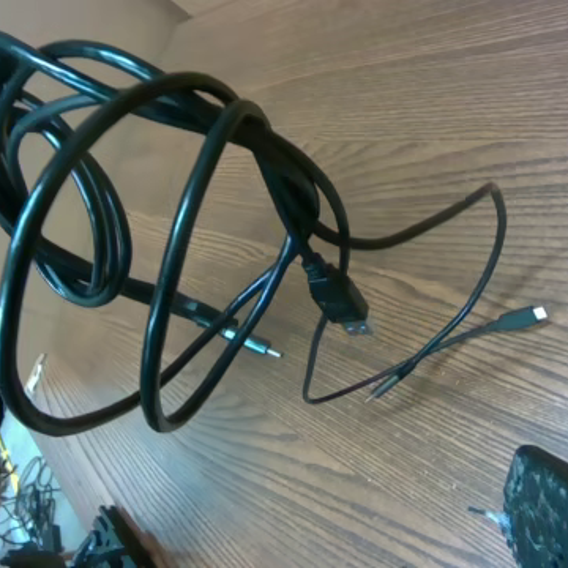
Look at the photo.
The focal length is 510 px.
> whats the distance gripper tips -> the black USB plug at (335, 292)
0.087m.
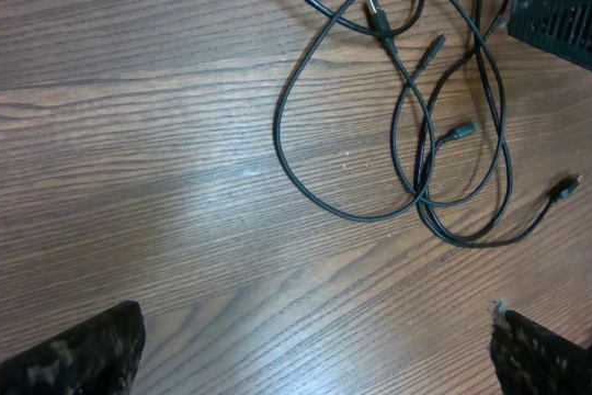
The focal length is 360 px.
> whats the distance gripper tips -> the small plug at (561, 191)
0.383m.
